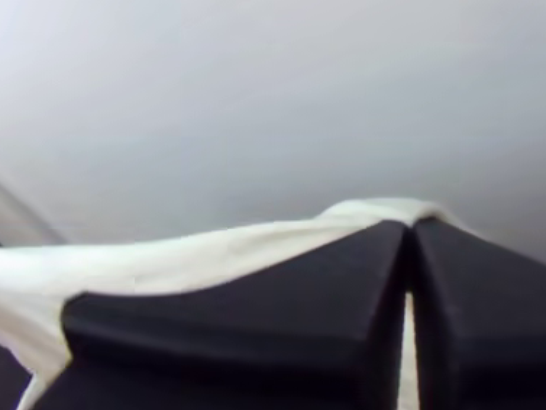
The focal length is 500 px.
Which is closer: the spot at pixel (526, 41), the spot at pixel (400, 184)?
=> The spot at pixel (526, 41) is closest.
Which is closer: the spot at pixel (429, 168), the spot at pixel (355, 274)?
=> The spot at pixel (355, 274) is closest.
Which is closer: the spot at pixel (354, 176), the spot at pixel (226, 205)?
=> The spot at pixel (354, 176) is closest.
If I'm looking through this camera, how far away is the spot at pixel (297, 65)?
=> That's 16.7 in.
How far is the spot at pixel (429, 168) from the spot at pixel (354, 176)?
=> I get 3.4 in.
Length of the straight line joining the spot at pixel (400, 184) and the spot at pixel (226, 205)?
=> About 10.5 in.
